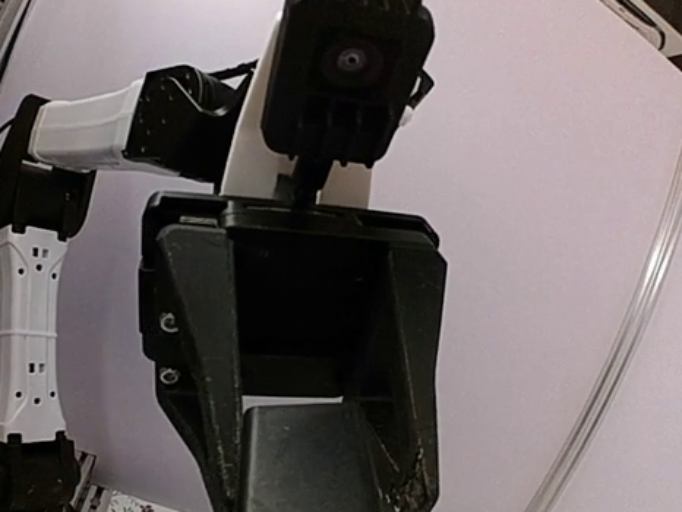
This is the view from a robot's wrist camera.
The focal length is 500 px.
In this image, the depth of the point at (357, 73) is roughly 5in.
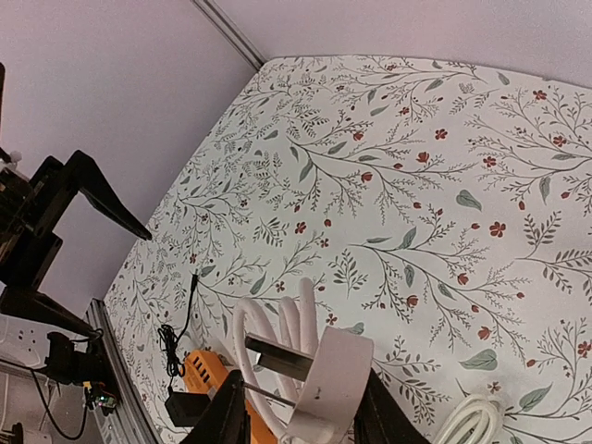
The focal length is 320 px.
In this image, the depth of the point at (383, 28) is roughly 16in.
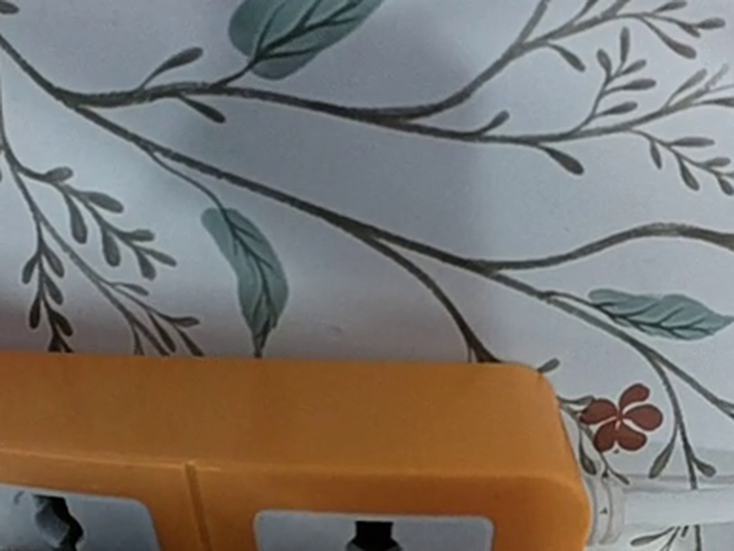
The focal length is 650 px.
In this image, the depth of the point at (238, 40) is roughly 4in.
